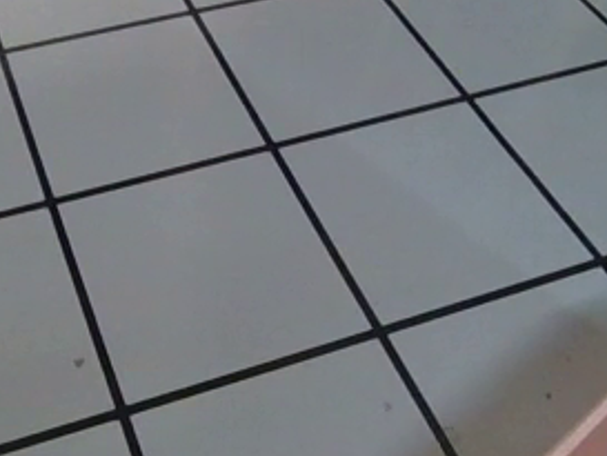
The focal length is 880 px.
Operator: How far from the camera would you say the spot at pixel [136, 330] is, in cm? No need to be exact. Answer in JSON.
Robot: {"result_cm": 32}
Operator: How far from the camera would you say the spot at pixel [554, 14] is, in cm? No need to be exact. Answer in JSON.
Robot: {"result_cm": 47}
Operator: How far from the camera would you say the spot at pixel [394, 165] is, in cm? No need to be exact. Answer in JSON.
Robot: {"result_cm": 39}
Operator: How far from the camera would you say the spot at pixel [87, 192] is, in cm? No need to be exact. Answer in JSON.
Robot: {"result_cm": 36}
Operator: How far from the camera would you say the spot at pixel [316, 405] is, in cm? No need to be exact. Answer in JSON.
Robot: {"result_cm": 31}
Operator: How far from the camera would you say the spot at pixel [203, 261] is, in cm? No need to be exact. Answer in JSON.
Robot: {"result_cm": 35}
